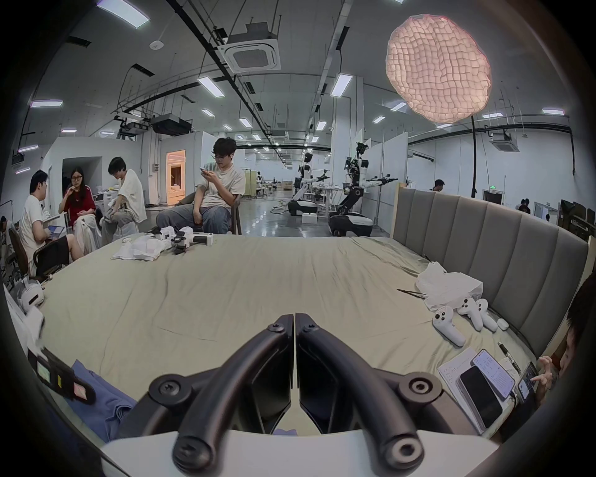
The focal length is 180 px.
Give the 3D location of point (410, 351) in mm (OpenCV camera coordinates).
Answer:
(256, 255, 295)

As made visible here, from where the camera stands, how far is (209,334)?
0.33 meters

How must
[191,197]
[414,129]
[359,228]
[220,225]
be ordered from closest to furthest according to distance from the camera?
[220,225]
[191,197]
[359,228]
[414,129]

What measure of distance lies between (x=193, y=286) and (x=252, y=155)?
25.690 feet

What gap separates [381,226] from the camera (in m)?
3.22

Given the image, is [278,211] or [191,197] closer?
[191,197]

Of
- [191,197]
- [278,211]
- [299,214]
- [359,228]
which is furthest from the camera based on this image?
[278,211]

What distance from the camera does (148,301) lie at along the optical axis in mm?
381

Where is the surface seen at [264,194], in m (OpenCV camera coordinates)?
(-1.378, -1.845, 7.039)

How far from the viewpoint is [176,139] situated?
543.4 cm

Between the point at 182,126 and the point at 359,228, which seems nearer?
the point at 359,228

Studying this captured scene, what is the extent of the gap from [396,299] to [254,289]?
45.3 centimetres

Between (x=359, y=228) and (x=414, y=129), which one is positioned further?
(x=414, y=129)

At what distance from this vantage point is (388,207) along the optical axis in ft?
9.57

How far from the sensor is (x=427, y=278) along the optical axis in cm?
52.6

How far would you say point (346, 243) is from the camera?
38.59 inches

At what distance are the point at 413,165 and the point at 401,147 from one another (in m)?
6.19

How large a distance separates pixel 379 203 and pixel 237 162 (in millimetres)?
6359

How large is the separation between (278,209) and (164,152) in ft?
19.19

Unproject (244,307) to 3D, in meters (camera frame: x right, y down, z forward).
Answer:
(-0.145, 0.185, 0.439)

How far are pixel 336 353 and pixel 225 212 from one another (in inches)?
57.14

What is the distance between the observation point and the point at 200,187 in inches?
57.50

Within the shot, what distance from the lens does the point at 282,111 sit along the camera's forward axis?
6373 millimetres
